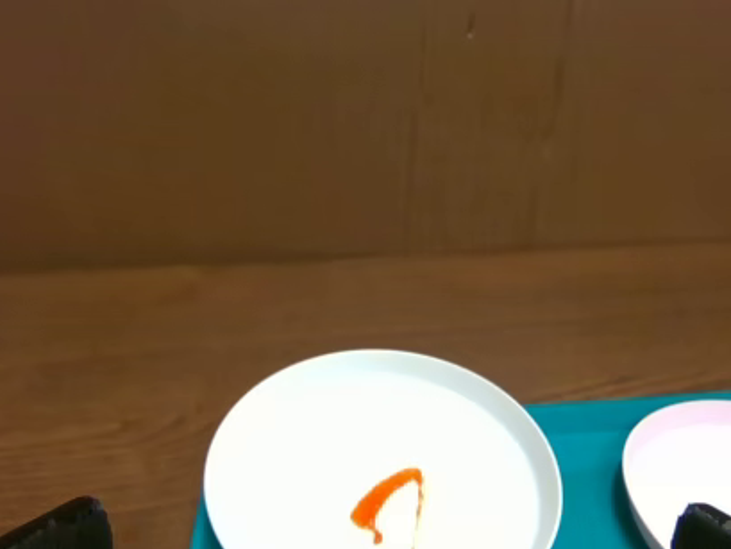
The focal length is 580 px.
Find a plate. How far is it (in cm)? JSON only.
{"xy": [367, 422], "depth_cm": 35.7}
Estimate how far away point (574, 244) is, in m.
0.68
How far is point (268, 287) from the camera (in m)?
0.56
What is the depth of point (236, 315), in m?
0.51
